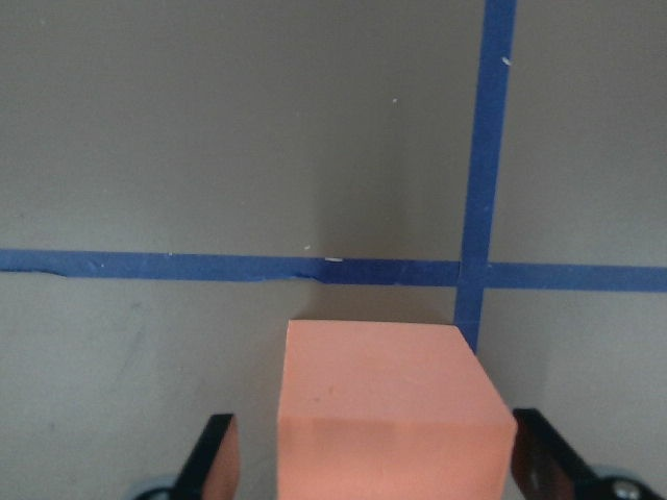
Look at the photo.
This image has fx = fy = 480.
true distance the point at column 147, row 110 to the point at column 484, row 109 - 0.111 meters
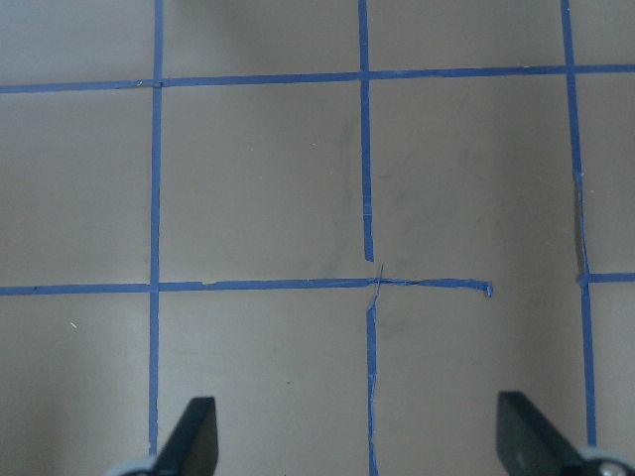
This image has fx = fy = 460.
true distance the point at column 568, row 53 to the point at column 564, row 207 - 0.180 meters
